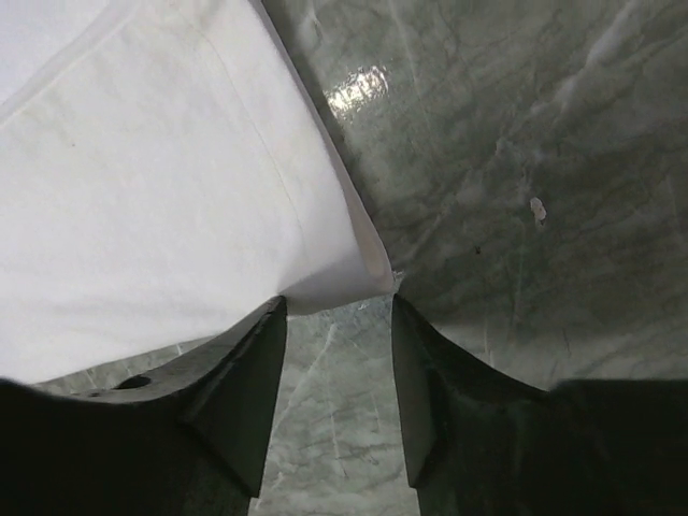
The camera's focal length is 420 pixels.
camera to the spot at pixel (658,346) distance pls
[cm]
Roughly 12.6 cm
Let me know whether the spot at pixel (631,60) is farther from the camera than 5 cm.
Yes
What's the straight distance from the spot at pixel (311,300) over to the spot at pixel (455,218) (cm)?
Roughly 6.2 cm
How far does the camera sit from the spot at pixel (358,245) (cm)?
Roughly 14.1 cm
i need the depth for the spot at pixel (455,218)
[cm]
Roughly 13.0 cm
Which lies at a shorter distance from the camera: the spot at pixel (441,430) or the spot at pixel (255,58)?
The spot at pixel (441,430)
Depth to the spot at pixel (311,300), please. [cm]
Roughly 15.9 cm
